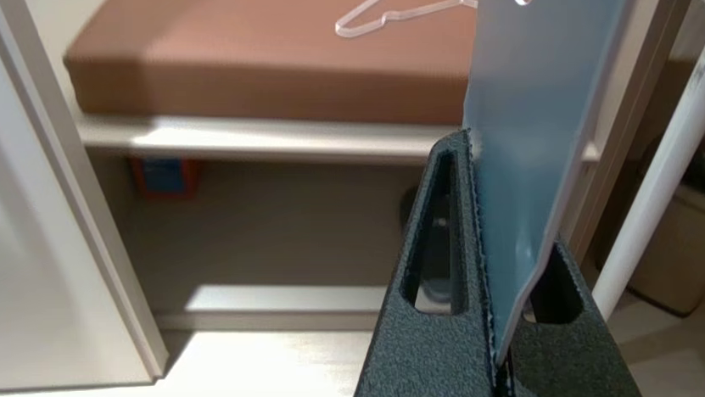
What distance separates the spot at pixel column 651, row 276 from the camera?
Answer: The camera is 97.1 cm from the spot at pixel column 651, row 276.
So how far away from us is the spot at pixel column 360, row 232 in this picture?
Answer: Estimated at 106.8 cm.
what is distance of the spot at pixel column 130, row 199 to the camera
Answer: Somewhere near 112.1 cm.
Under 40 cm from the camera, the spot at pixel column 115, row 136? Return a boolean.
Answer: false
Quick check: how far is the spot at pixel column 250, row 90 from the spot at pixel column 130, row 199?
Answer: 52.7 cm
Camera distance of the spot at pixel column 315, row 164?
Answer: It's roughly 119.6 cm from the lens.
